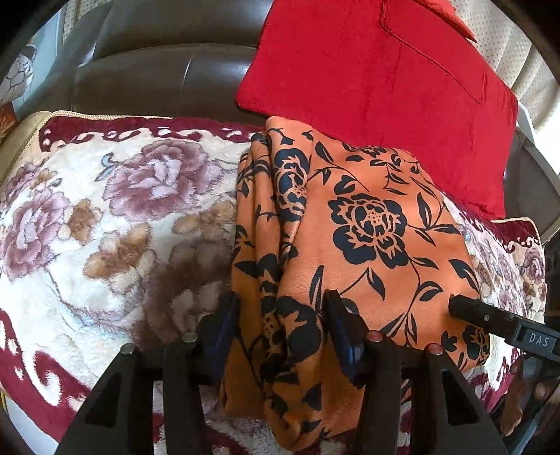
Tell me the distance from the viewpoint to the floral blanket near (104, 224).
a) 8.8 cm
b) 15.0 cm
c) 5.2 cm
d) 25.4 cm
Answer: b
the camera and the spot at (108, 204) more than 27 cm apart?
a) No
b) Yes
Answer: a
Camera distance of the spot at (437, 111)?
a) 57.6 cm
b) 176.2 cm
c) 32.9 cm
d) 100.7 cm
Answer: c
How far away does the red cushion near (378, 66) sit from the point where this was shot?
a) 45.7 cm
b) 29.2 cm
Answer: b
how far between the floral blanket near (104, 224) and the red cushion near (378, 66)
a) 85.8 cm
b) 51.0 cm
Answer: b
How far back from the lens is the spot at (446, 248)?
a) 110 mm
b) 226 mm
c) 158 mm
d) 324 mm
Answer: c
